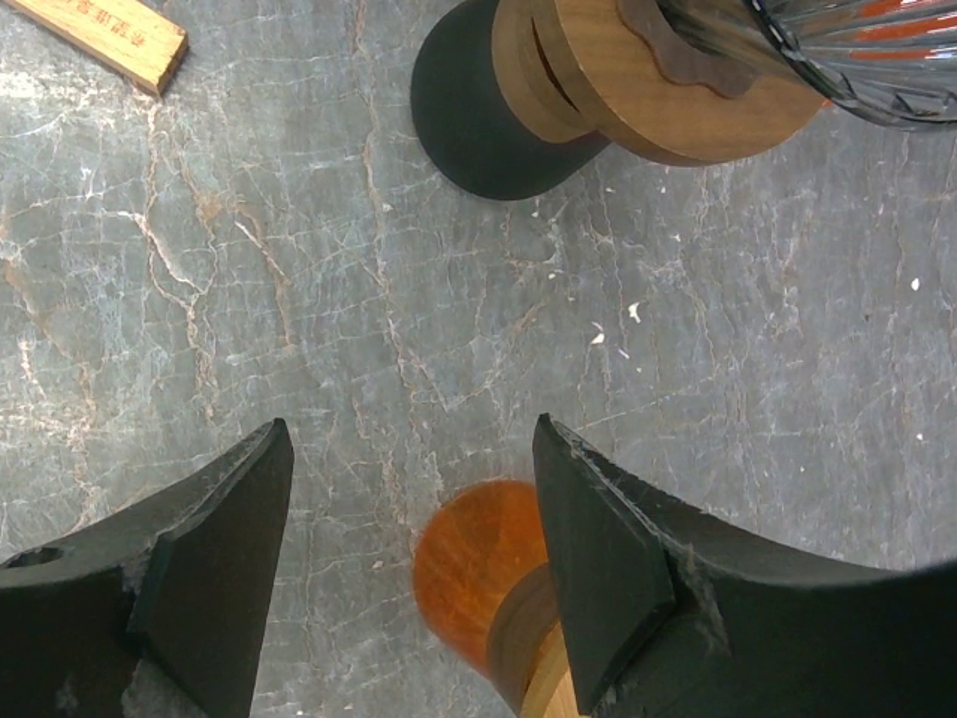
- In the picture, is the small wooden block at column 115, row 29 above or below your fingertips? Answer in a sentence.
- In the picture, the small wooden block at column 115, row 29 is above the fingertips.
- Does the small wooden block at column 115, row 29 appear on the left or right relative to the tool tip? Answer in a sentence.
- The lateral correction needed for the small wooden block at column 115, row 29 is to the left.
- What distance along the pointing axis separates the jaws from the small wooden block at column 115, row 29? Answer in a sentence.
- Depth-wise, along the approach, the small wooden block at column 115, row 29 lies in front of the fingers by 169 mm.
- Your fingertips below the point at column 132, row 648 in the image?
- No.
